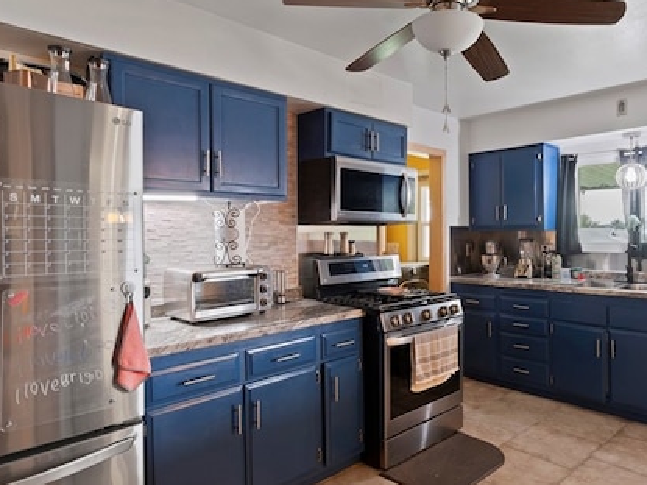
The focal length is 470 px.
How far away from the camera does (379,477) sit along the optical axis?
2.60 m

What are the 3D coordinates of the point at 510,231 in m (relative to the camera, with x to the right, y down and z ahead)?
(1.94, -0.11, 4.65)

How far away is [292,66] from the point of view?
2921 millimetres

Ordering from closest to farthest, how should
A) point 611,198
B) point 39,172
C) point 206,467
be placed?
point 39,172
point 206,467
point 611,198

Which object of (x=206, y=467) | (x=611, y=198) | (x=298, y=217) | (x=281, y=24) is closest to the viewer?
(x=206, y=467)

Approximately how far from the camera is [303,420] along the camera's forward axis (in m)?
2.49

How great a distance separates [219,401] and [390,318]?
3.45ft

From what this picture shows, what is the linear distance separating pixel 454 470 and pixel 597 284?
2169mm

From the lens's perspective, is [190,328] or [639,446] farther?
[639,446]

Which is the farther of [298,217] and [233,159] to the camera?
[298,217]

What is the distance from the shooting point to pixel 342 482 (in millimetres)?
2585

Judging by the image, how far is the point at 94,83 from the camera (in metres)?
2.05

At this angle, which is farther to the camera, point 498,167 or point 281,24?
point 498,167

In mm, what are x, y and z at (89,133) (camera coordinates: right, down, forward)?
(-752, -356, 1641)

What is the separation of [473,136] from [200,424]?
3.80 metres

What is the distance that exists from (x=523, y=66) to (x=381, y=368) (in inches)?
89.2

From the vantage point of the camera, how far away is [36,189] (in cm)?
154

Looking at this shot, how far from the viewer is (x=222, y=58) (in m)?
2.62

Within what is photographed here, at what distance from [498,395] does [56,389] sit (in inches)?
130

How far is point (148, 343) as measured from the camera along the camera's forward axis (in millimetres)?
2034

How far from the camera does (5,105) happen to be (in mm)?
1496

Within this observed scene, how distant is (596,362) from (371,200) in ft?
6.93

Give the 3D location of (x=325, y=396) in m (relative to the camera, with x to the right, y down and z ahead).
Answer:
(0.02, 0.85, 2.58)
